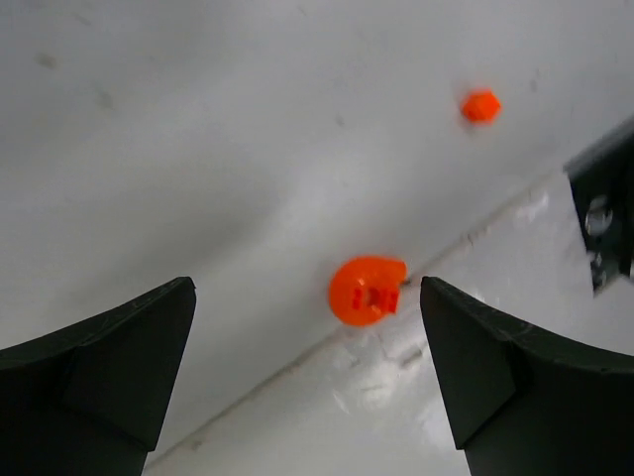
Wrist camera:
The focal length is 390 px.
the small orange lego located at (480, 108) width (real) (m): 0.023
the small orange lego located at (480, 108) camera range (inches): 9.4
